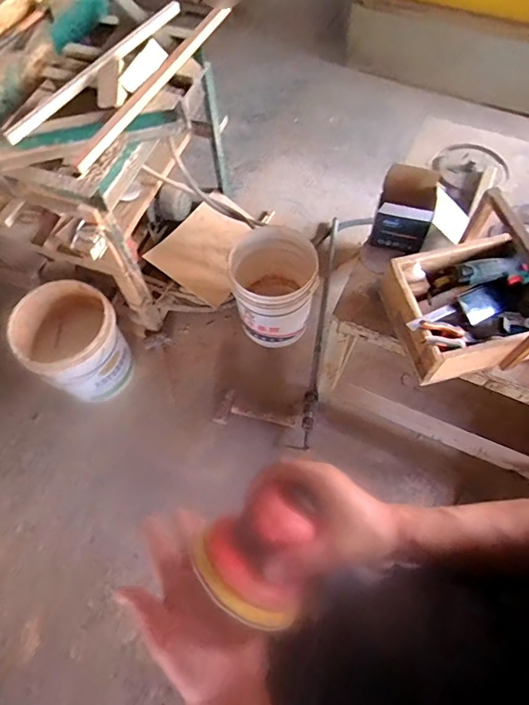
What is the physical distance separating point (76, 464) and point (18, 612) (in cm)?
44.8

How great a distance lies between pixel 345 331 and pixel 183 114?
28.23 inches

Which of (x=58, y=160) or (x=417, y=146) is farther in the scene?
(x=417, y=146)

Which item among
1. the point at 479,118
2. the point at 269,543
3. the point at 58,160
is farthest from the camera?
the point at 479,118

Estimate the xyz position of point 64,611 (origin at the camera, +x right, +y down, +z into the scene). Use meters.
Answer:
(-0.594, 0.770, 1.303)

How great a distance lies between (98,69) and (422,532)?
132.8cm

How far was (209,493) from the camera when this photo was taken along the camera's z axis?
150.4 cm

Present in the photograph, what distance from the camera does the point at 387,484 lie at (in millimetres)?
1542

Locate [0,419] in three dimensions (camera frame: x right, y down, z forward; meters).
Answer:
(-0.941, 0.241, 1.567)

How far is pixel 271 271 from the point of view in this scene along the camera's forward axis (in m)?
1.647

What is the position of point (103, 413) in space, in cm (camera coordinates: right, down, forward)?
(-55.5, 20.9, 151.1)

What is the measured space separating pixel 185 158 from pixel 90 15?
0.604 metres

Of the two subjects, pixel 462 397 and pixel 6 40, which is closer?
pixel 6 40

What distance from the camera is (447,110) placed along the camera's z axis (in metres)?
2.342

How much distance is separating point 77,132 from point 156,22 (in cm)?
45.5

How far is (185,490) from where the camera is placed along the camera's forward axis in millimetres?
1478

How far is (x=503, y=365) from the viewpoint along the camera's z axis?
98.3 centimetres

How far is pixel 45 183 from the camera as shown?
3.695ft

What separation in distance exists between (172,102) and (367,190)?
1203 mm

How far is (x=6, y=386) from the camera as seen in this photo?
62.49 inches

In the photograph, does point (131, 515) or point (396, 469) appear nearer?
point (131, 515)

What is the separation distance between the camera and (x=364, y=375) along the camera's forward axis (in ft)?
5.360

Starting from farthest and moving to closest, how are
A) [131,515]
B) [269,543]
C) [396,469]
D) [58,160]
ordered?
[396,469], [131,515], [58,160], [269,543]
